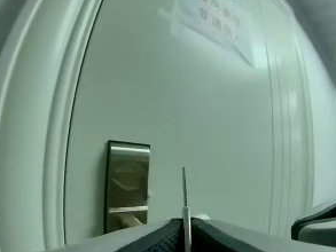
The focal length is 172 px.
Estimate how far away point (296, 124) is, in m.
0.674
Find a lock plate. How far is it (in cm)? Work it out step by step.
Position in the image: (128, 185)
Opposite edges: (104, 187), (147, 189)
Size in the image = √((147 − 104)² + (189 − 187)²) = 43 px
Real size ≈ 6.6 cm
Depth = focal length × real size / size in the image = 172 × 6.6 / 43 = 26.4 cm
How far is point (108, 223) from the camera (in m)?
0.232
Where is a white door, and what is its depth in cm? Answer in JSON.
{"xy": [197, 104], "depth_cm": 36.2}
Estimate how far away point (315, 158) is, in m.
0.827
